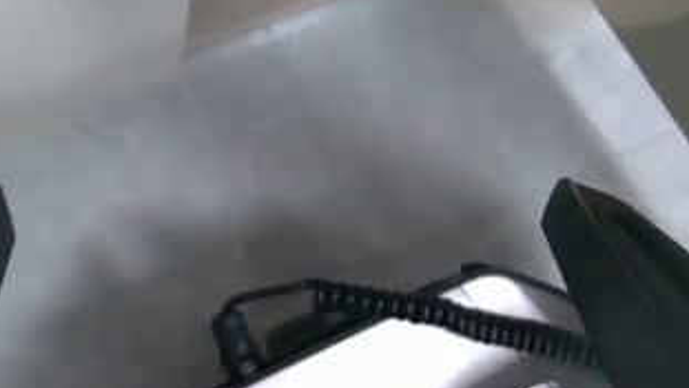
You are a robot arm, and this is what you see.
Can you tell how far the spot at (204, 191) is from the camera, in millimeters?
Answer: 674 millimeters
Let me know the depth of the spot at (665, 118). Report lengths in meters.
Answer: 0.84 meters
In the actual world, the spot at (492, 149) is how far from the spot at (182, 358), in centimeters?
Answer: 37 centimeters
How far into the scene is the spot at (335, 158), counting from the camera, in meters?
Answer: 0.71 meters
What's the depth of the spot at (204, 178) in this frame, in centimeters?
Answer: 67 centimeters
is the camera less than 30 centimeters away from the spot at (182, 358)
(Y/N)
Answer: N
